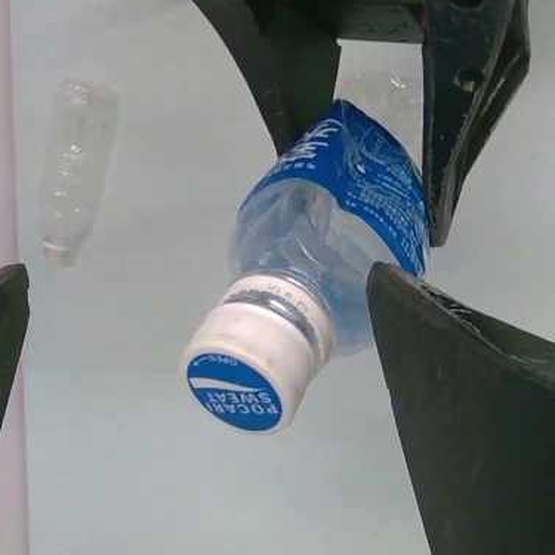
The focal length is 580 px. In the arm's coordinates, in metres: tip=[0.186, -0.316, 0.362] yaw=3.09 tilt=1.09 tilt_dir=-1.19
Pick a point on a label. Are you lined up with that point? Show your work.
Label: pixel (234, 392)
Going straight down, the gripper lands at: (243, 269)
Offset right in the image ≈ 0.012 m
Offset up in the image ≈ -0.028 m
Image right, in the arm's axes = (cos(yaw), sin(yaw)) = (cos(3.09), sin(3.09)) = (-0.999, 0.052)
Image up, in the arm's axes = (-sin(yaw), cos(yaw)) = (-0.052, -0.999)
Move = offset right · image right + offset up · image up = 0.012 · (-0.999, 0.052) + (-0.028) · (-0.052, -0.999) = (-0.011, 0.029) m
Target = tip + move = (0.186, -0.316) + (-0.011, 0.029) = (0.175, -0.287) m
Length of the move = √((-0.011)² + 0.029²) = 0.031 m
Lined up (within 0.02 m)? 0.031 ≥ 0.02, so no
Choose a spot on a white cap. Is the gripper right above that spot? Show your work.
White cap: pixel (253, 355)
Going straight down, the gripper lands at: (243, 269)
Offset right in the image ≈ 0.020 m
Offset up in the image ≈ -0.019 m
Image right, in the arm's axes = (cos(yaw), sin(yaw)) = (cos(3.09), sin(3.09)) = (-0.999, 0.052)
Image up, in the arm's axes = (-sin(yaw), cos(yaw)) = (-0.052, -0.999)
Move = offset right · image right + offset up · image up = 0.020 · (-0.999, 0.052) + (-0.019) · (-0.052, -0.999) = (-0.019, 0.020) m
Target = tip + move = (0.186, -0.316) + (-0.019, 0.020) = (0.167, -0.296) m
Length of the move = √((-0.019)² + 0.020²) = 0.028 m
Lined up (within 0.02 m)? 0.028 ≥ 0.02, so no
